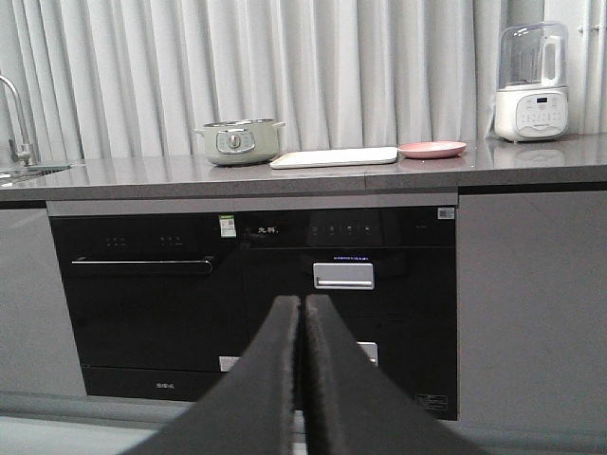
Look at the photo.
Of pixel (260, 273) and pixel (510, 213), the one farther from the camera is pixel (260, 273).
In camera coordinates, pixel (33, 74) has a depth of 2.04 meters.
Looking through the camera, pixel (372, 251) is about 1.27 meters away.
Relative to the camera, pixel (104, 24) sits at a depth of 1.93 meters.
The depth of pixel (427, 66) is 1.69 meters.
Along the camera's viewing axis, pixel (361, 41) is 1.73 meters out.
